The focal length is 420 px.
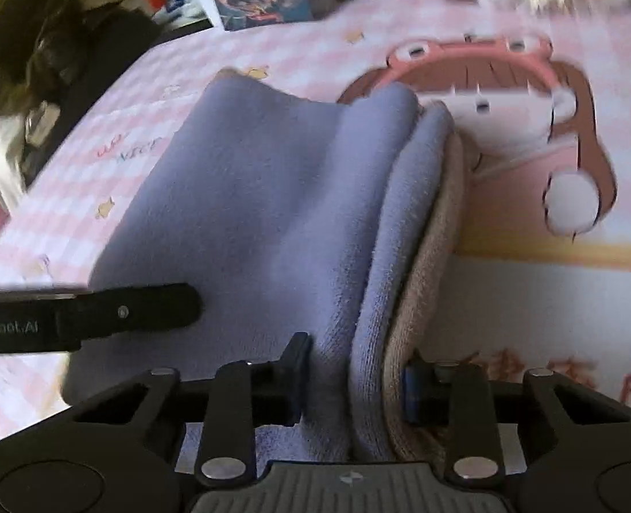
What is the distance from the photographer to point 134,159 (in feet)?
1.354

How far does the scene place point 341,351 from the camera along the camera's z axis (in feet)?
0.387

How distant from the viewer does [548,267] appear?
0.188 meters

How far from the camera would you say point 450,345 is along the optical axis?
0.617 ft

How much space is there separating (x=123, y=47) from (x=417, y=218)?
68.4 centimetres

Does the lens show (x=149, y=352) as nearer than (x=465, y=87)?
Yes

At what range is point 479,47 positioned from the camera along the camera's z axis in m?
0.300

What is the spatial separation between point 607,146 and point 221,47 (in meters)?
0.462

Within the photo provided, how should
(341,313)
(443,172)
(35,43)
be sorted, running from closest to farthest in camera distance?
(341,313), (443,172), (35,43)

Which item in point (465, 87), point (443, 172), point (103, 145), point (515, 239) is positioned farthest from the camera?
point (103, 145)

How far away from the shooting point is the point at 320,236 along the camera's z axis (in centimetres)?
15.3

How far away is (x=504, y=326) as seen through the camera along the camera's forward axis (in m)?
0.182

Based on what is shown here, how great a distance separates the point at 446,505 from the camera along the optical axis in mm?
46

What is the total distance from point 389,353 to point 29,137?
2.264 feet

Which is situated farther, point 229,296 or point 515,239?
point 515,239

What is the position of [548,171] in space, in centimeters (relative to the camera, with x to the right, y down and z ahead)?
(13.2, -4.8, 21.6)

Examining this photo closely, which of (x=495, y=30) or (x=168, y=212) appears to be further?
(x=495, y=30)

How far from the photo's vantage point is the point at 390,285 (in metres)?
0.123

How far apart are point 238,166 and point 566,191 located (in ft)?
0.567

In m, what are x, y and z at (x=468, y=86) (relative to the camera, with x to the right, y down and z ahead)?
(0.109, -0.123, 0.279)

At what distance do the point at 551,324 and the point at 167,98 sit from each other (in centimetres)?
46.5

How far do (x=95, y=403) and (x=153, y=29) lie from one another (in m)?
0.763

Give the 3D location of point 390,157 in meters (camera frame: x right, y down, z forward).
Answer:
(0.028, -0.038, 0.159)
